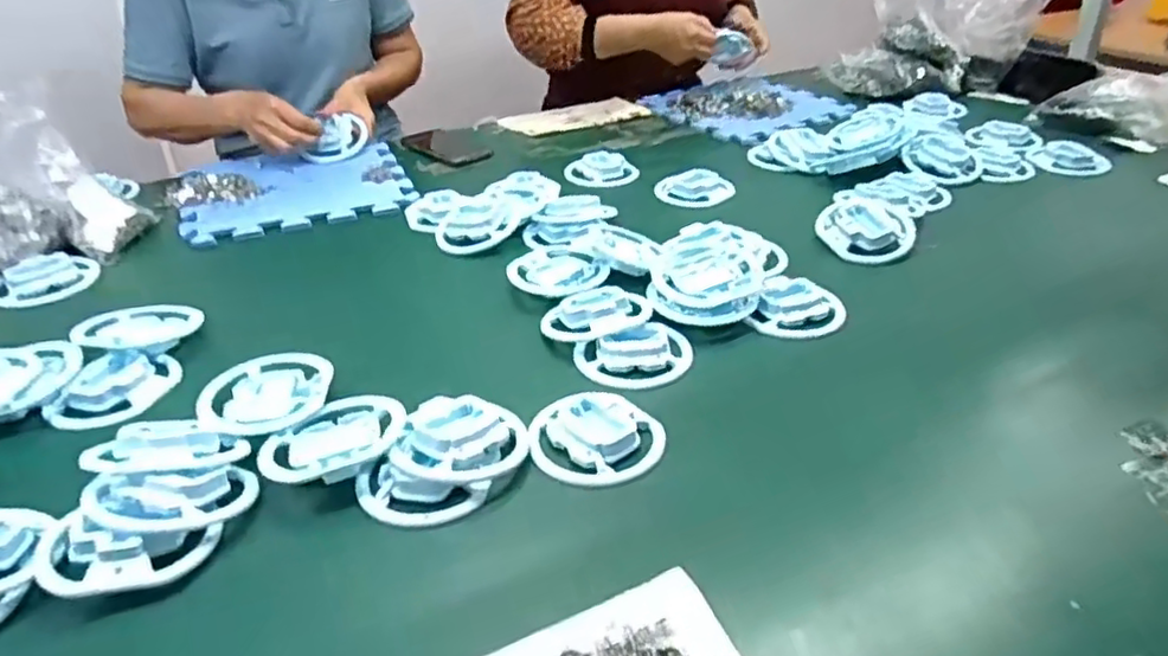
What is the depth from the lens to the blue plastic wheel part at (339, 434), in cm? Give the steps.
Opposite edges: (268, 479), (402, 404)
Physical span parallel to the image plane ≈ 11.5 cm
Span in pixels = √((402 − 268)² + (479 − 404)²) = 154 px
Focal length ≈ 740 px
Distance = focal length × physical span / span in pixels = 740 × 11.5 / 154 = 55.3 cm
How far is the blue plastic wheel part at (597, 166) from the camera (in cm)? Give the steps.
Opposite edges: (563, 170), (639, 170)
Physical span parallel to the image plane ≈ 10.8 cm
Span in pixels = 639 − 563 = 76 px
Distance = focal length × physical span / span in pixels = 740 × 10.8 / 76 = 105.2 cm
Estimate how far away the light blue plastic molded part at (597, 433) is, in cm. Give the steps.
Opposite edges: (528, 439), (666, 439)
Physical span parallel to the image plane ≈ 10.5 cm
Span in pixels = 666 − 528 = 138 px
Distance = focal length × physical span / span in pixels = 740 × 10.5 / 138 = 56.3 cm
